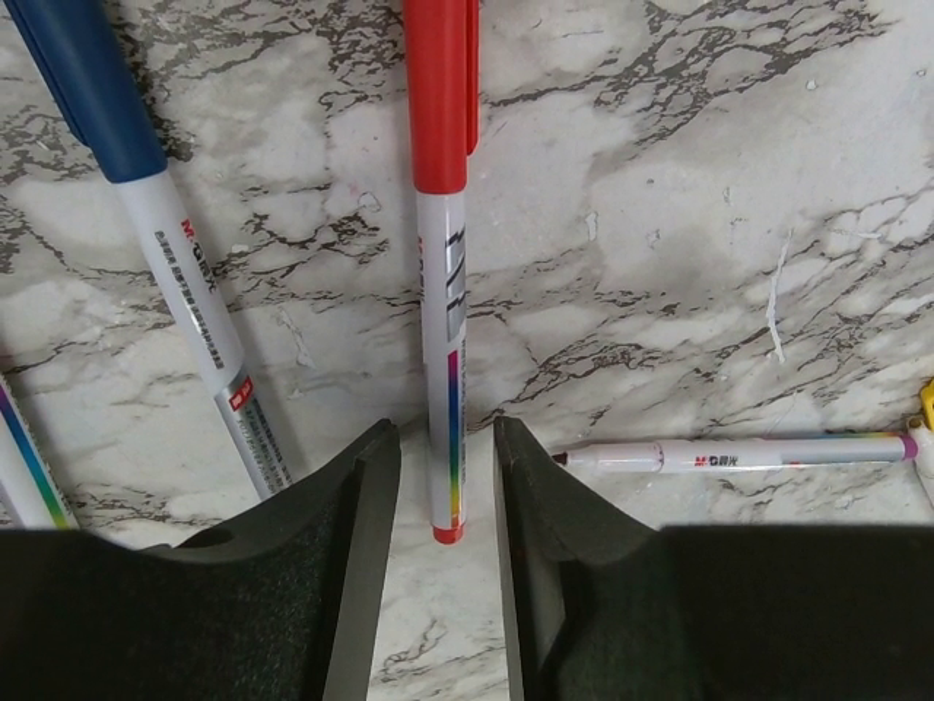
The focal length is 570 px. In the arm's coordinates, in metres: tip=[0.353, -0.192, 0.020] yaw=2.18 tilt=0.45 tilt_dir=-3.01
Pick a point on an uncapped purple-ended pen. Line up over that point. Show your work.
Uncapped purple-ended pen: at (730, 454)
Spot straight below the gripper: (444, 429)
Offset right in the picture ≈ 0.087 m
Offset up in the picture ≈ -0.020 m
Picture right, in the arm's axes = (cos(yaw), sin(yaw)) = (cos(2.18), sin(2.18)) = (-0.572, 0.820)
Picture up, in the arm's axes = (-sin(yaw), cos(yaw)) = (-0.820, -0.572)
Move = offset right × picture right + offset up × picture up = 0.087 × (-0.572, 0.820) + (-0.020) × (-0.820, -0.572) = (-0.033, 0.083) m
New position = tip + move = (0.353, -0.192) + (-0.033, 0.083) = (0.320, -0.109) m
Distance to move = √((-0.033)² + 0.083²) = 0.089 m
Lined up before the move (within 0.02 m)? 0.089 ≥ 0.02, so no
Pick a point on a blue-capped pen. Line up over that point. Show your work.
Blue-capped pen: at (191, 307)
Spot straight below the gripper: (444, 429)
Offset right in the picture ≈ -0.051 m
Offset up in the picture ≈ 0.042 m
Picture right, in the arm's axes = (cos(yaw), sin(yaw)) = (cos(2.18), sin(2.18)) = (-0.572, 0.820)
Picture up, in the arm's axes = (-sin(yaw), cos(yaw)) = (-0.820, -0.572)
Move = offset right × picture right + offset up × picture up = -0.051 × (-0.572, 0.820) + 0.042 × (-0.820, -0.572) = (-0.005, -0.066) m
New position = tip + move = (0.353, -0.192) + (-0.005, -0.066) = (0.348, -0.258) m
Distance to move = √((-0.005)² + (-0.066)²) = 0.066 m
Lined up before the move (within 0.02 m)? 0.066 ≥ 0.02, so no
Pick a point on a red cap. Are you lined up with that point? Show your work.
Red cap: at (435, 88)
Spot straight below the gripper: (444, 429)
Offset right in the picture ≈ -0.001 m
Offset up in the picture ≈ 0.080 m
Picture right, in the arm's axes = (cos(yaw), sin(yaw)) = (cos(2.18), sin(2.18)) = (-0.572, 0.820)
Picture up, in the arm's axes = (-sin(yaw), cos(yaw)) = (-0.820, -0.572)
Move = offset right × picture right + offset up × picture up = -0.001 × (-0.572, 0.820) + 0.080 × (-0.820, -0.572) = (-0.065, -0.047) m
New position = tip + move = (0.353, -0.192) + (-0.065, -0.047) = (0.288, -0.239) m
Distance to move = √((-0.065)² + (-0.047)²) = 0.080 m
Lined up (within 0.02 m)? 0.080 ≥ 0.02, so no
